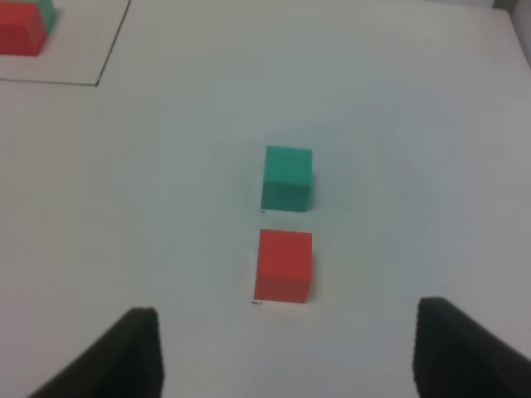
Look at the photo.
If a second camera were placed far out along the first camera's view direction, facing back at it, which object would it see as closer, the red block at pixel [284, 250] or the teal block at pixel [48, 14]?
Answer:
The teal block.
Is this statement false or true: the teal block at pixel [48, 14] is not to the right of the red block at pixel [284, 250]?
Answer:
True.
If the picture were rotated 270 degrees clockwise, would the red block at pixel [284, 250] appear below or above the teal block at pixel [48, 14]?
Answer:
Above.
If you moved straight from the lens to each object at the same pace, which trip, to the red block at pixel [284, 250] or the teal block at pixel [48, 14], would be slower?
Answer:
The teal block.
